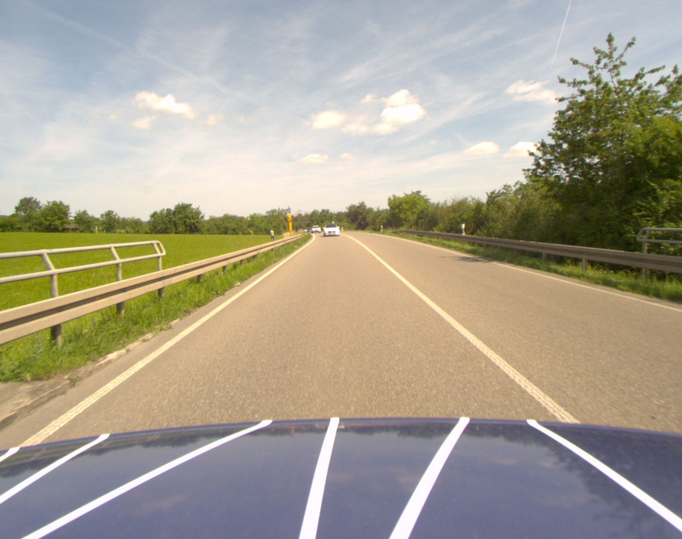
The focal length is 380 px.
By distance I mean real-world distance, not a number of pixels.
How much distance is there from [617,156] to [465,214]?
1565 centimetres

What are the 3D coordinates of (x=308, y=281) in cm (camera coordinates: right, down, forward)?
(-95, 31, 1110)

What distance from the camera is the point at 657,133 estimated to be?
1090 cm

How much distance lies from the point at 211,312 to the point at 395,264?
832 centimetres

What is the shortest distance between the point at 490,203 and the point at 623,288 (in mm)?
17253

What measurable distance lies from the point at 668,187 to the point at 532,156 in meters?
6.12

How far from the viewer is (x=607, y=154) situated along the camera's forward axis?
11.9 meters

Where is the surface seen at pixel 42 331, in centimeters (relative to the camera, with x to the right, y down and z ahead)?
(-326, 67, 424)

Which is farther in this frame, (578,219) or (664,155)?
(578,219)

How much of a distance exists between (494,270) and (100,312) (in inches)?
431

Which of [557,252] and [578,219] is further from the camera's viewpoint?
[578,219]

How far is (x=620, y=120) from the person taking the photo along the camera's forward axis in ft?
39.4

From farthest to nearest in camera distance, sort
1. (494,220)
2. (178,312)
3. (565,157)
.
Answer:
(494,220)
(565,157)
(178,312)

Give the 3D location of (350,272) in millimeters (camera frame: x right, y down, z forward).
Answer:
(297, 75, 12642)

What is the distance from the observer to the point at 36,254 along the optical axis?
33.6 meters

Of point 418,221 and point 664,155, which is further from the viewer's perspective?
point 418,221

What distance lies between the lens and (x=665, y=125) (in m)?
10.6

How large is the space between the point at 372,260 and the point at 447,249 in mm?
6818

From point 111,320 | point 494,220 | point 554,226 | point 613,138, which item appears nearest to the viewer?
point 111,320

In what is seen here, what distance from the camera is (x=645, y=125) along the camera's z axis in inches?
446

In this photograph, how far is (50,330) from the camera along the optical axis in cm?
432

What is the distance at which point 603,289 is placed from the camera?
895cm

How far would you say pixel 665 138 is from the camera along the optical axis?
10467 millimetres
